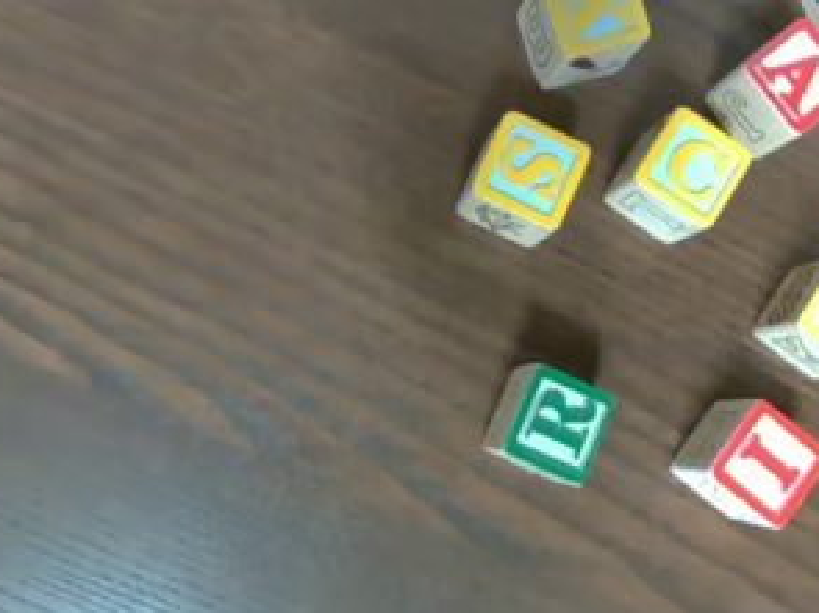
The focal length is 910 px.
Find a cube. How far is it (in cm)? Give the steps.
Pixel: (784, 81)
Endpoints: (754, 55), (813, 128)
Size in pixels = √((813 − 754)² + (128 − 55)²) = 94 px
Physical size ≈ 3.0 cm
Depth = focal length × physical size / size in pixels = 910 × 3.0 / 94 = 29.0 cm
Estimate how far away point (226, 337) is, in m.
0.300
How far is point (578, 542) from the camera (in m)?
0.306
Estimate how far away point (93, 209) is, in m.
0.298
